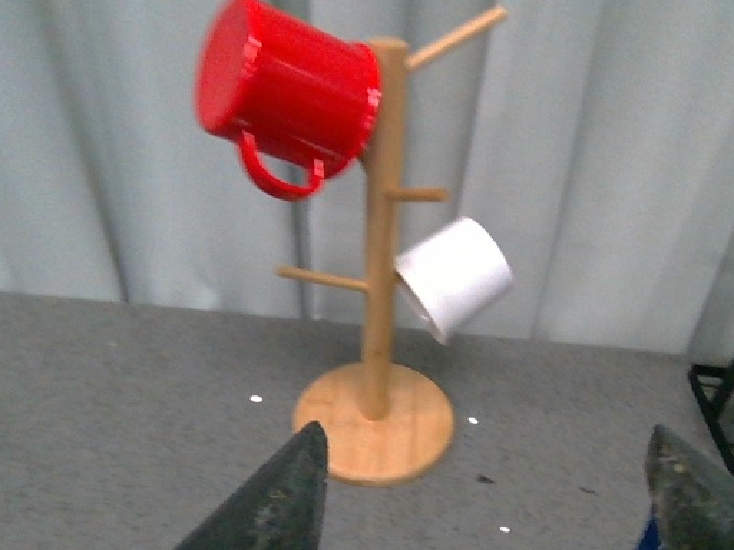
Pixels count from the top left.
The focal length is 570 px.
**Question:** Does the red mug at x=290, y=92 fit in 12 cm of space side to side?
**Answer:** yes

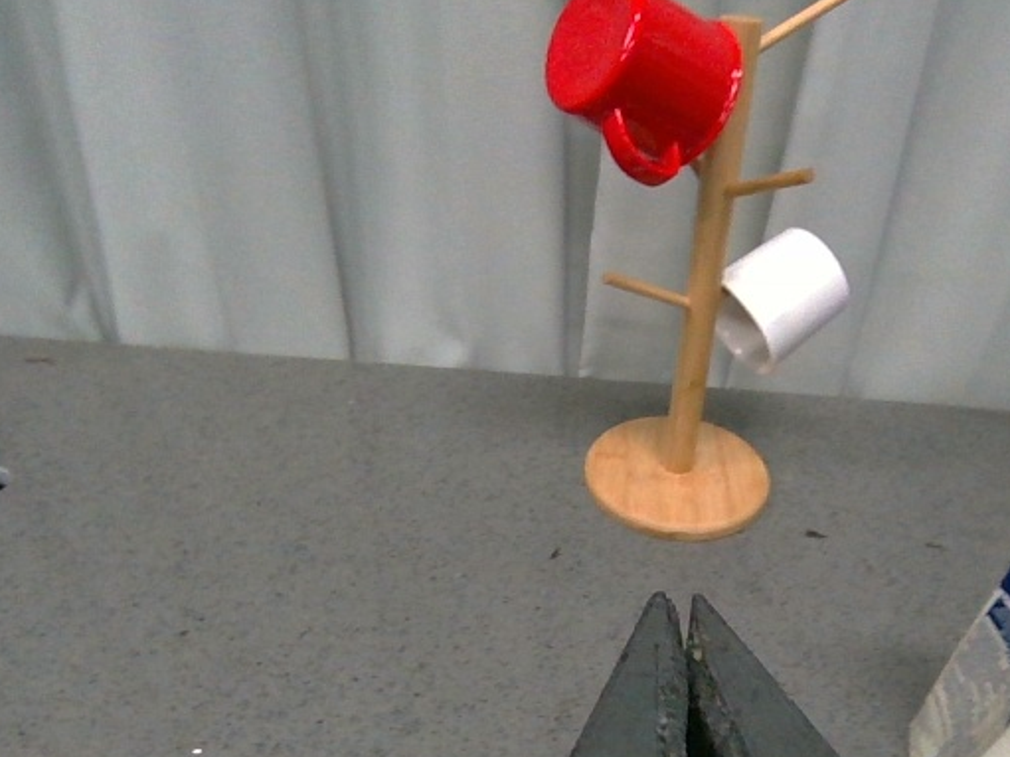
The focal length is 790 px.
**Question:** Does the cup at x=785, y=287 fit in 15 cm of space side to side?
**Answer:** yes

